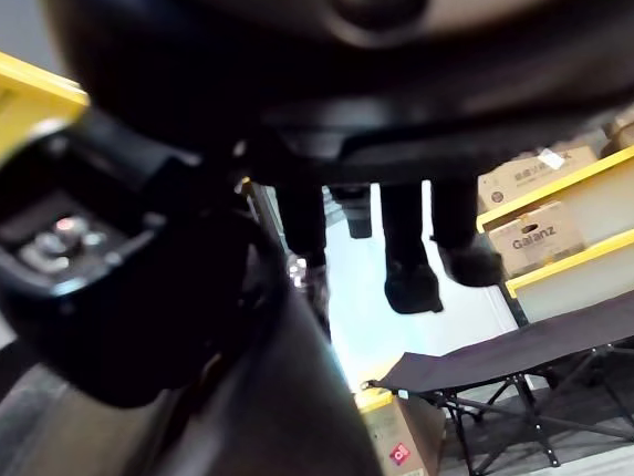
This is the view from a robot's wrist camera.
| estimated depth of the spot at pixel 80,132 (metres) | 0.06 |
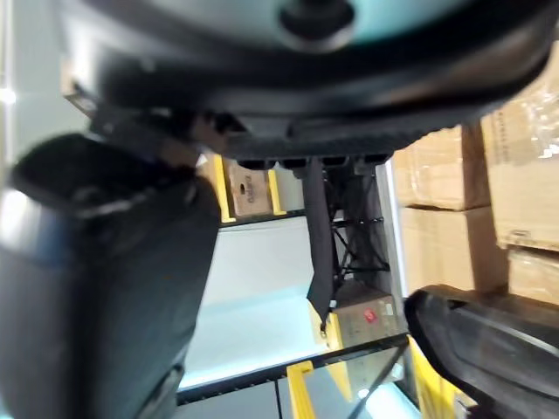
| estimated depth of the spot at pixel 196,177 (metres) | 0.06 |
